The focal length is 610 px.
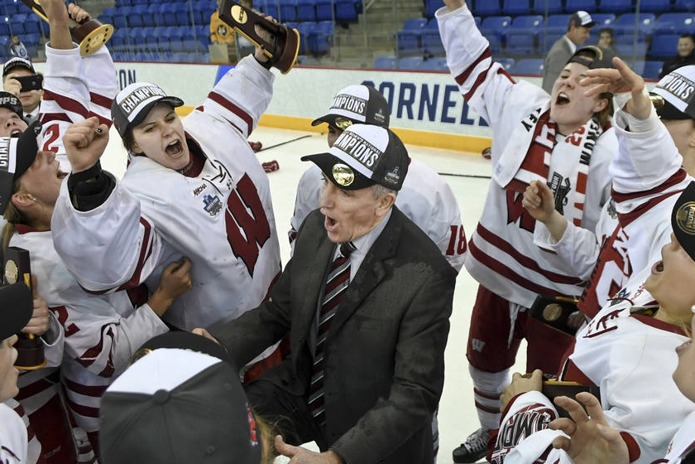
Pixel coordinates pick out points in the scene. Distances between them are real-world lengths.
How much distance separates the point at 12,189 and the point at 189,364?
1238 millimetres

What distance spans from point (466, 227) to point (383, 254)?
379cm

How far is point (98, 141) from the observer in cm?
177

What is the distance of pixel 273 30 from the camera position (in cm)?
272

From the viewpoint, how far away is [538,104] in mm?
2588

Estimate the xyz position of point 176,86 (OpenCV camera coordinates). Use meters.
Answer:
(-3.25, -2.76, 11.92)

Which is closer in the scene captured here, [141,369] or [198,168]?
[141,369]

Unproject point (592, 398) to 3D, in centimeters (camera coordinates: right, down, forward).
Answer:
(45, 31, 111)

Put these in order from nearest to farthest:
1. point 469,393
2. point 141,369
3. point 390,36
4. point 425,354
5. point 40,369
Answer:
point 141,369 < point 425,354 < point 40,369 < point 469,393 < point 390,36

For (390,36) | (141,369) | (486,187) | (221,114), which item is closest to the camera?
(141,369)

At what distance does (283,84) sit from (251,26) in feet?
25.3

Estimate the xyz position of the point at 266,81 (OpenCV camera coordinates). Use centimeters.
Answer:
(-36, -67, 278)

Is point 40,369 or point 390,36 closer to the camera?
point 40,369

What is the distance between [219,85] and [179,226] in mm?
890

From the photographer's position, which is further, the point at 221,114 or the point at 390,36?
the point at 390,36

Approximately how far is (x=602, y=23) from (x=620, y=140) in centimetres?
635

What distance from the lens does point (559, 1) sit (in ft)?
26.6

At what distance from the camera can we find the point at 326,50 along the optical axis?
387 inches

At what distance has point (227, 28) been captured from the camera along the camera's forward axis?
3.11 m

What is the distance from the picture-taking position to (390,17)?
950 centimetres

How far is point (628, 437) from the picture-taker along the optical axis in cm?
121

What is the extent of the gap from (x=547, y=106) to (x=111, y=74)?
204 centimetres

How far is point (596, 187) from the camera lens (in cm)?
240
